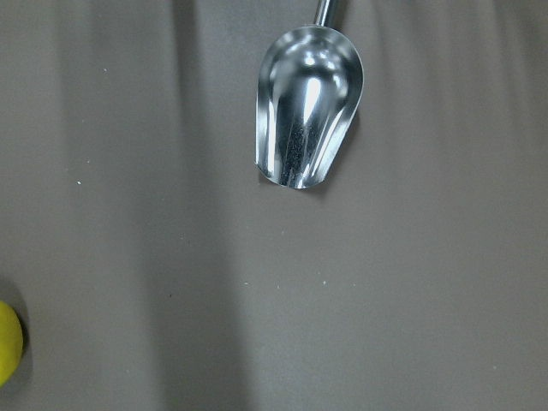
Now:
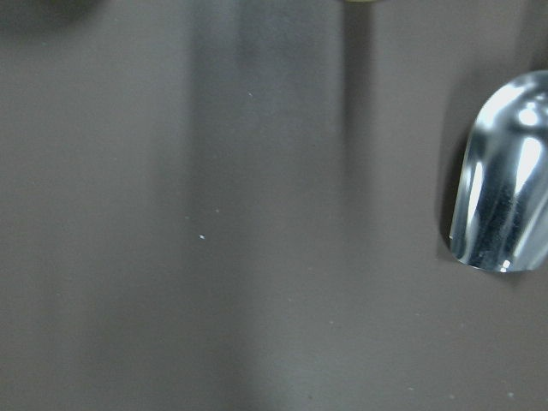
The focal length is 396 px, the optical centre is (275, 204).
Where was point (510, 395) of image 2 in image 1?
[324, 282]
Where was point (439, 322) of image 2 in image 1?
[264, 231]
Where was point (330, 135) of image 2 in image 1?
[170, 95]
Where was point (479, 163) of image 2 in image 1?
[270, 104]
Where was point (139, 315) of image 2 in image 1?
[37, 245]
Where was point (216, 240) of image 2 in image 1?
[89, 184]
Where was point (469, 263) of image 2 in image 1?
[279, 183]
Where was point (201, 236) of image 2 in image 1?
[78, 183]
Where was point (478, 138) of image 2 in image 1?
[266, 84]
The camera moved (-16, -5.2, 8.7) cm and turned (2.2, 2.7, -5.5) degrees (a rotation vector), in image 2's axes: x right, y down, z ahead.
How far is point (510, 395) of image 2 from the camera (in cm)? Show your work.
In image 1: (324, 282)
Lens distortion: small
Corrected for the turn = (324, 282) rotated by (-2.2, -2.7, 5.5) degrees = (297, 301)
Parallax in x = 297 - 510 = -213 px
Pixels from centre = 297 - 275 = 22 px
Depth = (focal length * move right - pixels from centre * move ahead) / parallax = (396 * (-16) - 22 * 8.7) / (-213) = (-6336 - 191.4) / (-213) = -6527.4 / (-213) = 30.6 cm
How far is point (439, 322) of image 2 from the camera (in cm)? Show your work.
In image 1: (264, 231)
Lens distortion: small
Corrected for the turn = (264, 231) rotated by (-2.2, -2.7, 5.5) degrees = (242, 244)
Parallax in x = 242 - 439 = -197 px
Pixels from centre = 242 - 275 = -33 px
Depth = (focal length * move right - pixels from centre * move ahead) / parallax = (396 * (-16) - (-33) * 8.7) / (-197) = (-6336 - (-287.1)) / (-197) = -6048.9 / (-197) = 30.7 cm
